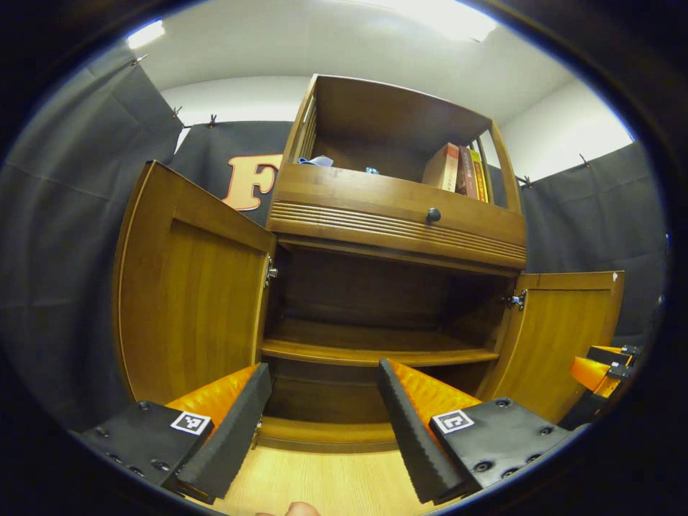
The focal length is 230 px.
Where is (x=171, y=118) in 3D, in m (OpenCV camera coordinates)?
(-0.835, -0.815, 0.688)

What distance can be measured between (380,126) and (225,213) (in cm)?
75.7

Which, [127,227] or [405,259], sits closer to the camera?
[127,227]

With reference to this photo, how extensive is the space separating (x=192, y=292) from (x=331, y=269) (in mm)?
577

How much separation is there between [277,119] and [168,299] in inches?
48.93

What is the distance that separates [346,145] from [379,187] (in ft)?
1.760

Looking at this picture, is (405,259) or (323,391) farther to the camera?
(323,391)

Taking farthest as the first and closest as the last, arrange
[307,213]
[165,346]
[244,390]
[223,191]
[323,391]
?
[223,191]
[323,391]
[307,213]
[165,346]
[244,390]

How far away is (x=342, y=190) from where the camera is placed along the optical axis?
0.394 m

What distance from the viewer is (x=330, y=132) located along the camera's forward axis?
0.767 metres

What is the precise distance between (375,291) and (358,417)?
46.4cm

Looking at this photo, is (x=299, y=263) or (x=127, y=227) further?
(x=299, y=263)

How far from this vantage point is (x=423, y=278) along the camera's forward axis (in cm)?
76.1

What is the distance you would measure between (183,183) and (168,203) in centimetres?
2.2

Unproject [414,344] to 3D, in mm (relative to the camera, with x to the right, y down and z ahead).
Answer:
(187, 250, 534)

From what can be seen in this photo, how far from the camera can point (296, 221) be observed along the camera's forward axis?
37.7 centimetres

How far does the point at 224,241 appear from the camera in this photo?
0.212 m

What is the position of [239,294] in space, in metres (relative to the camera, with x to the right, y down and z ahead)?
(-0.134, 0.053, 0.268)

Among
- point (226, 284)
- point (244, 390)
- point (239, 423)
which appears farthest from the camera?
point (226, 284)

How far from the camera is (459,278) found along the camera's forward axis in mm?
703

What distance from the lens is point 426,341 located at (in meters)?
0.571

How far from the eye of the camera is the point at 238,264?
255 millimetres

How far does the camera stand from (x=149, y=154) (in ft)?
2.026
